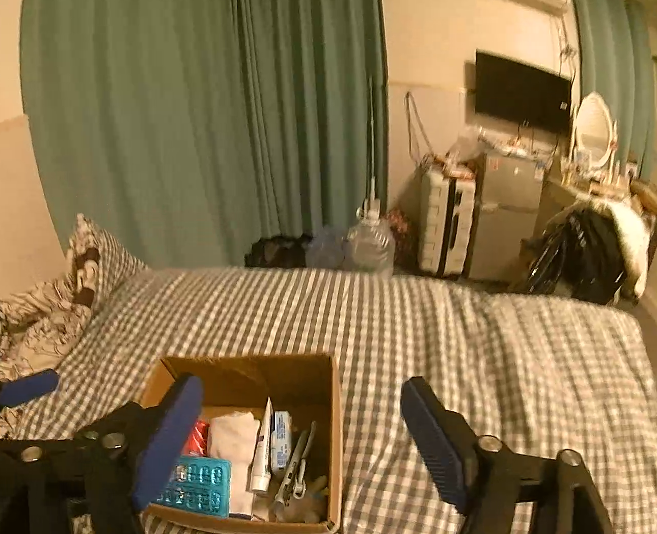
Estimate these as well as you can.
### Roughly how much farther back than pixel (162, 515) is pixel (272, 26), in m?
Around 1.48 m deeper.

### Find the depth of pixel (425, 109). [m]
Approximately 1.81 m.

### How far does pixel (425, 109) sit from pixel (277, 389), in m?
It comes to 2.00 m.

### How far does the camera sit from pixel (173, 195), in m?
Looks like 1.28 m.

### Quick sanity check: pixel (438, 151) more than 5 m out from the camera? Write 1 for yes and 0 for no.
0

